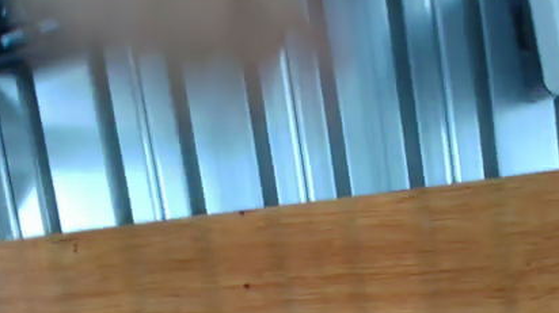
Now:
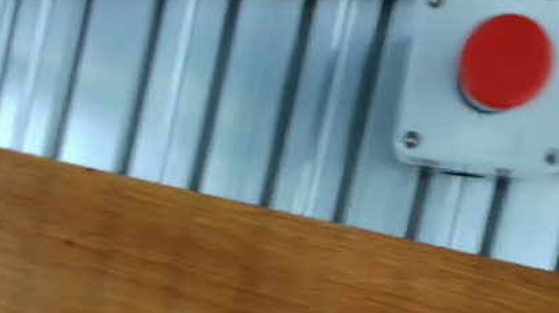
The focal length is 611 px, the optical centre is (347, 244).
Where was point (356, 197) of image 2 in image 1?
[503, 145]
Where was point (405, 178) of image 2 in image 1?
[544, 109]
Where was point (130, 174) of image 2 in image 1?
[280, 202]
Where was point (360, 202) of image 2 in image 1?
[504, 147]
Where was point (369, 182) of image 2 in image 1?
[511, 126]
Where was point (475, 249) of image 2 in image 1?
out of view
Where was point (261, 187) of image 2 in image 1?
[406, 167]
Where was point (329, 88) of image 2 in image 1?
[441, 50]
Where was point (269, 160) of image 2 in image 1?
[407, 140]
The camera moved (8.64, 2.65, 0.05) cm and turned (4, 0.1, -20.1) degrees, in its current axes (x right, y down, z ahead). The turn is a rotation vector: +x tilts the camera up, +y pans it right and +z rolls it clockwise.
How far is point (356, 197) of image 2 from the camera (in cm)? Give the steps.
Same point in image 1: (503, 145)
Lens distortion: small
With the camera's turn undone = (503, 145) rotated by (-4, -0.1, 20.1) degrees = (518, 246)
Shift in x = 518 − 356 = 162 px
Pixels from centre = 518 − 347 = 171 px
Depth = (focal length × move right − pixels from centre × move ahead) / shift = (611 × 8.64 − 171 × 0.05) / 162 = (5279.04 − 8.55) / 162 = 5270.49 / 162 = 32.5 cm
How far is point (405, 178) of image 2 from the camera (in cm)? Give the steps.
Same point in image 1: (544, 109)
Lens distortion: small
With the camera's turn undone = (544, 109) rotated by (-4, -0.1, 20.1) degrees = (568, 227)
Shift in x = 568 − 405 = 163 px
Pixels from centre = 568 − 347 = 221 px
Depth = (focal length × move right − pixels from centre × move ahead) / shift = (611 × 8.64 − 221 × 0.05) / 163 = (5279.04 − 11.05) / 163 = 5267.99 / 163 = 32.3 cm
